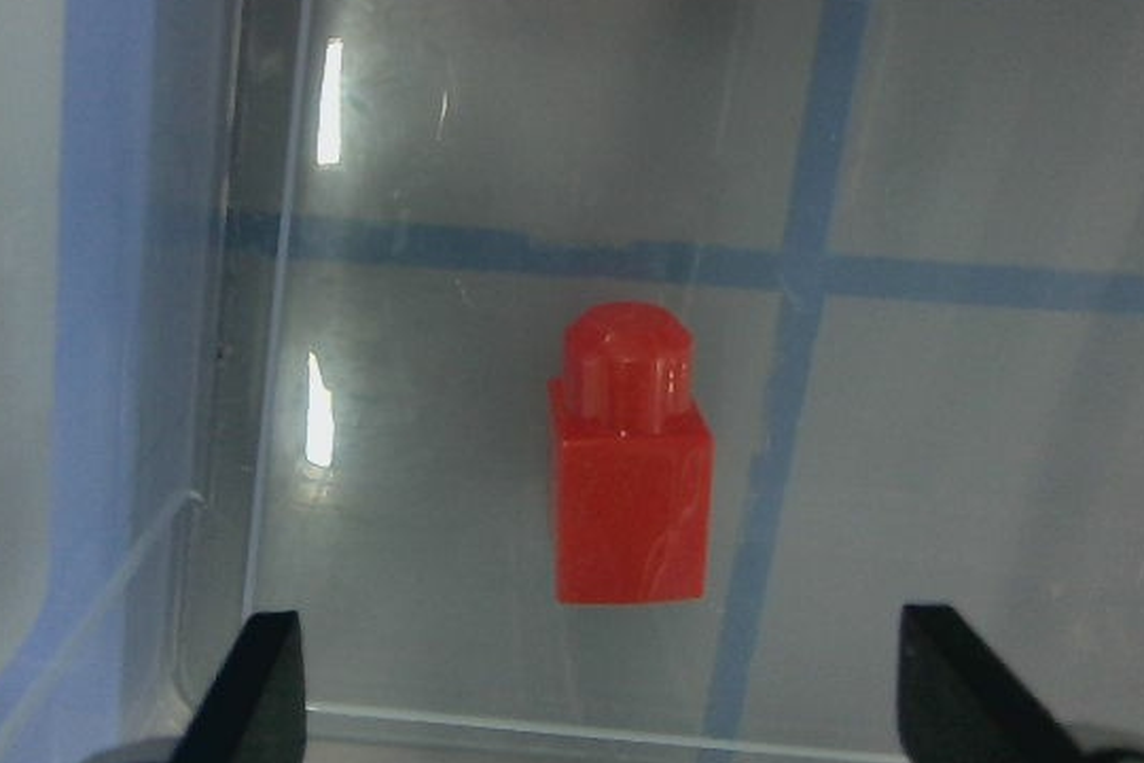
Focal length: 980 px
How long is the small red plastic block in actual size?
6.1 centimeters
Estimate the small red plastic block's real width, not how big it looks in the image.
3.1 centimeters
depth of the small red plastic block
19.4 centimeters
